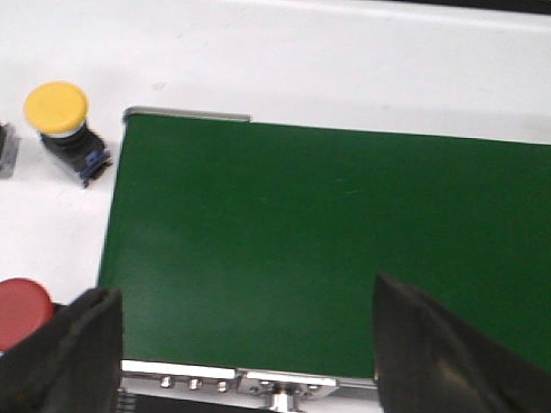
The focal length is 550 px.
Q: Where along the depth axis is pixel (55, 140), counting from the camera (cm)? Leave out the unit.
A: 34.2
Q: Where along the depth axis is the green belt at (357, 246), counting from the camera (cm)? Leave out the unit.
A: 31.1
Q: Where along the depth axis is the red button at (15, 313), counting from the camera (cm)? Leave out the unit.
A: 27.3
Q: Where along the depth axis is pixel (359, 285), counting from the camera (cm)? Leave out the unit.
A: 30.2
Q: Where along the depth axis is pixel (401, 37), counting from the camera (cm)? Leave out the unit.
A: 46.8
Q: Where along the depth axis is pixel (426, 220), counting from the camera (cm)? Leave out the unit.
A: 32.2
